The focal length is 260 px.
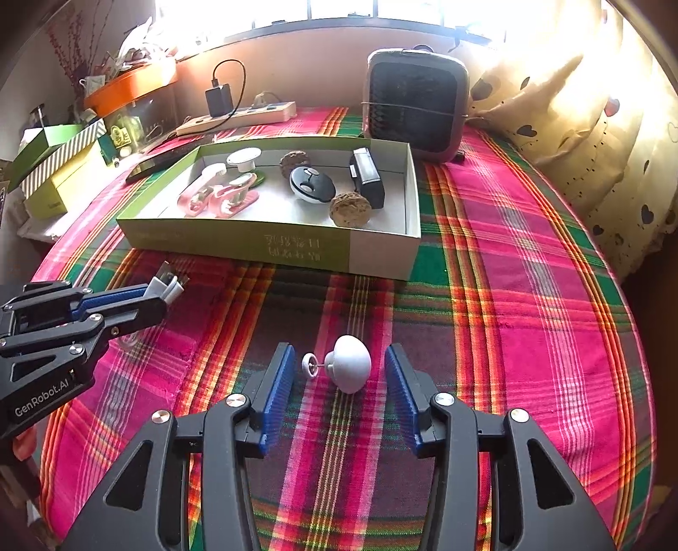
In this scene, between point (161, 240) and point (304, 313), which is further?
point (161, 240)

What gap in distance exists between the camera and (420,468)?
3.58 inches

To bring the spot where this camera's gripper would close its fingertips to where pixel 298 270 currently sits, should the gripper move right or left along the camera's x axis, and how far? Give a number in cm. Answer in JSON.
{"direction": "left", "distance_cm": 2.5}

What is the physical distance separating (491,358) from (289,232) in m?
0.133

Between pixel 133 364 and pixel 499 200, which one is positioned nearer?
pixel 133 364

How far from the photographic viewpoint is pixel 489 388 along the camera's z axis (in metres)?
0.112

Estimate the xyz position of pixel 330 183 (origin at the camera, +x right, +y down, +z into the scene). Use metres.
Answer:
(-0.006, -0.086, 0.211)

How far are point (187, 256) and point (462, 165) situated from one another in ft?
1.027

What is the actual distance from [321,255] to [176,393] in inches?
4.55

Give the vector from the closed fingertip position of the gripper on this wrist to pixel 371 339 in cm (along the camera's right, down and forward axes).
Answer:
(1.7, -0.8, 0.5)

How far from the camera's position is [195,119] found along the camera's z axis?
0.434m

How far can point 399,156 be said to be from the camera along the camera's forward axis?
227mm

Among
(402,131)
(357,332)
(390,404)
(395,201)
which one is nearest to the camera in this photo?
(390,404)

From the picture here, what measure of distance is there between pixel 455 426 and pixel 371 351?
0.071 meters

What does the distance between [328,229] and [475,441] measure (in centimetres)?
11.6

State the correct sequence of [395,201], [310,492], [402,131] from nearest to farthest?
[310,492] < [395,201] < [402,131]

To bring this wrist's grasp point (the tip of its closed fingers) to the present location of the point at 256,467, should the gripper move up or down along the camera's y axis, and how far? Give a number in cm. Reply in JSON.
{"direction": "down", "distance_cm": 4.6}

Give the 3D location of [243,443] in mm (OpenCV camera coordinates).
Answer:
(-27, 45, 61)

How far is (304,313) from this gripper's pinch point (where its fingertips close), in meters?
0.033

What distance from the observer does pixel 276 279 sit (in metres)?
0.161

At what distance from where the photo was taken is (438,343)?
0.131m

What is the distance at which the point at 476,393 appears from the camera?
11.1cm

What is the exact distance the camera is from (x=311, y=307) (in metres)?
0.148

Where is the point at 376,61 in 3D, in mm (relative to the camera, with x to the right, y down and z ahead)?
(42, -236, 198)

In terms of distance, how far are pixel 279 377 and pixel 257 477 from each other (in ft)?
0.182

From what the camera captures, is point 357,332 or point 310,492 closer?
point 310,492

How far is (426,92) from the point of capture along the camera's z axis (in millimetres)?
202
